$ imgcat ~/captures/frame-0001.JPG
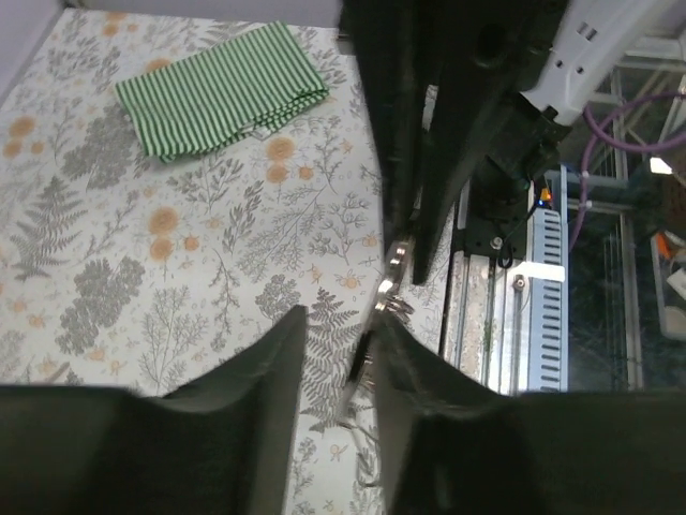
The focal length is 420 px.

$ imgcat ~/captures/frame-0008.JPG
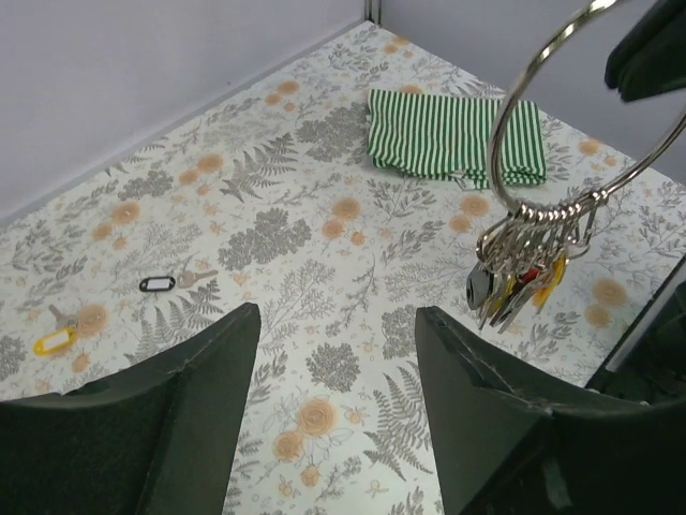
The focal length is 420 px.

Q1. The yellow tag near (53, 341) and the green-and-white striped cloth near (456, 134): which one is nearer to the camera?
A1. yellow tag

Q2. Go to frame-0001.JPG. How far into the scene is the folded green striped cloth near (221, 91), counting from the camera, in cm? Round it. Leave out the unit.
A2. 60

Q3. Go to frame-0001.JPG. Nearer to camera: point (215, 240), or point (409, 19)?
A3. point (409, 19)

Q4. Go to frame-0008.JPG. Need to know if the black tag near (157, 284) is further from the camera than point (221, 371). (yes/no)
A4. Yes

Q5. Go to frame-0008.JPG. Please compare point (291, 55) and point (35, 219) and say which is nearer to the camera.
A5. point (35, 219)

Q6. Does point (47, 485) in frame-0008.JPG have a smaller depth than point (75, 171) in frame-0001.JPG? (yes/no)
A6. Yes

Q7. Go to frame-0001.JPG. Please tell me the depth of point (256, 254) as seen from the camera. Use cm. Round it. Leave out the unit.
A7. 51

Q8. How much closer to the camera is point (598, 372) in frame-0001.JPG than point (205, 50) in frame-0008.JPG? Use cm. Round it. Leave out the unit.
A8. 27

